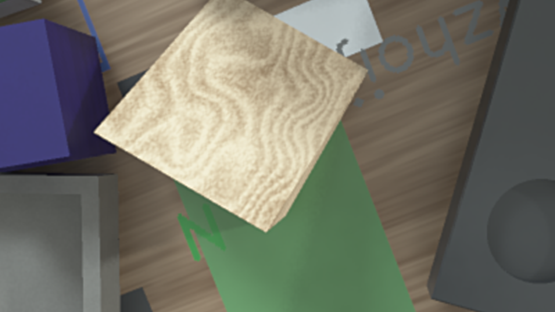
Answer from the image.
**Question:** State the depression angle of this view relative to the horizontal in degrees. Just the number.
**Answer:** 82

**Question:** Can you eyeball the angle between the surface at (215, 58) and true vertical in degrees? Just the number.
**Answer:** 51

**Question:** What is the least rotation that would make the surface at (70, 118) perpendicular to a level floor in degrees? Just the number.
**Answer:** 1

